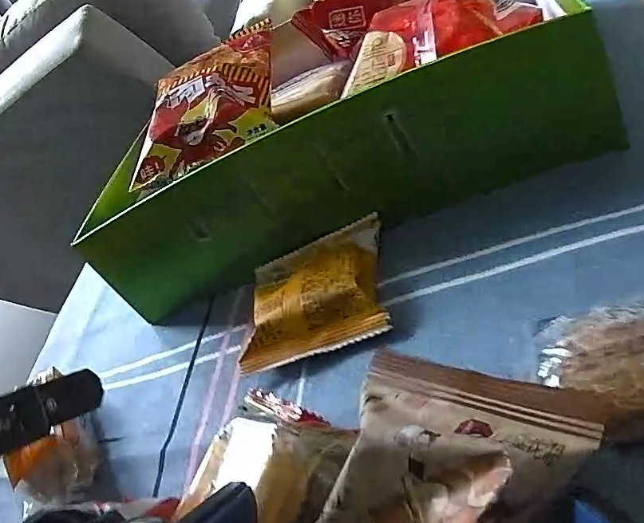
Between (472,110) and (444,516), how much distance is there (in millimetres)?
172

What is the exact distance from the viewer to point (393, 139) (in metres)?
0.25

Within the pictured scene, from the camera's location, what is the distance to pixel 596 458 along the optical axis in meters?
0.15

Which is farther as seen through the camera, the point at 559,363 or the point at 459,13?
the point at 459,13

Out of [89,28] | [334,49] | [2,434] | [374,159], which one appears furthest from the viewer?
[89,28]

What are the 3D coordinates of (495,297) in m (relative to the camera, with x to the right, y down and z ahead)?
(0.065, 0.013, 0.216)

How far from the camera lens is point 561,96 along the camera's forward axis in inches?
8.91

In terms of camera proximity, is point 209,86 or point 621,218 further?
point 209,86

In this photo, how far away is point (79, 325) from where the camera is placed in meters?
0.40

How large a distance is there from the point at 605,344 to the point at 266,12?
3.081 ft

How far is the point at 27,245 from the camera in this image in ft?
2.75

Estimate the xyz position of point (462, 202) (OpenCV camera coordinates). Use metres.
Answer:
(0.063, -0.028, 0.267)

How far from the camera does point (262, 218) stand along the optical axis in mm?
285

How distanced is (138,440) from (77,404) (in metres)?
0.06

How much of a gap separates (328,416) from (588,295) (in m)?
0.10

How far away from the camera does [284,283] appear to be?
0.27 meters

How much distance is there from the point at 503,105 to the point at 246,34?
22.3 centimetres

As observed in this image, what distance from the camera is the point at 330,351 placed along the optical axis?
9.51 inches

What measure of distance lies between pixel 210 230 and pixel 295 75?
0.670ft

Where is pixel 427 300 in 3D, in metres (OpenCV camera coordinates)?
(0.042, 0.015, 0.233)

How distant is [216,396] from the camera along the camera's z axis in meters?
0.26

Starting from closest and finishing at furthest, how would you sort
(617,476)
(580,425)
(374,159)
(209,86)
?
1. (580,425)
2. (617,476)
3. (374,159)
4. (209,86)
